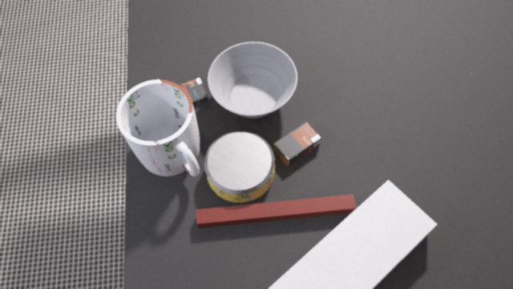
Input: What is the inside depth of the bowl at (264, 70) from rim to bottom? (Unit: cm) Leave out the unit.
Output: 5
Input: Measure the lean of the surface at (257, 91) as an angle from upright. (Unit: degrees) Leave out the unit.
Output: 90
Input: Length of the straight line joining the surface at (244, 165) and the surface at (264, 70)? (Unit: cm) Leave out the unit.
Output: 16
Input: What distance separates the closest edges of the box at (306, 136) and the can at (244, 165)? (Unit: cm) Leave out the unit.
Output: 1
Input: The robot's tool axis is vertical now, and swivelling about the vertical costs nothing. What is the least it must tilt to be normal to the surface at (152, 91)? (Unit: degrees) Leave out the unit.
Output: 90
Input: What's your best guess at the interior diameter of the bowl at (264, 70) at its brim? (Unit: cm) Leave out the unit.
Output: 11
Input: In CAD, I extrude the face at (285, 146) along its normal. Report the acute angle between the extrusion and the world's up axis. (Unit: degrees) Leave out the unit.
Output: 0
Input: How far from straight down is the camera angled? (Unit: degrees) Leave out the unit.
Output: 28
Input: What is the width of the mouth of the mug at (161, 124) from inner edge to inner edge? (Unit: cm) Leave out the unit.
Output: 8
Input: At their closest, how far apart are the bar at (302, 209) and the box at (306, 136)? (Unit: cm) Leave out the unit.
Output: 5
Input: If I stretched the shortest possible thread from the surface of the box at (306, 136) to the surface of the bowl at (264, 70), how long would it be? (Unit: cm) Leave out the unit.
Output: 3
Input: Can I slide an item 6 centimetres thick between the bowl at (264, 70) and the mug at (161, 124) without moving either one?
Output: no
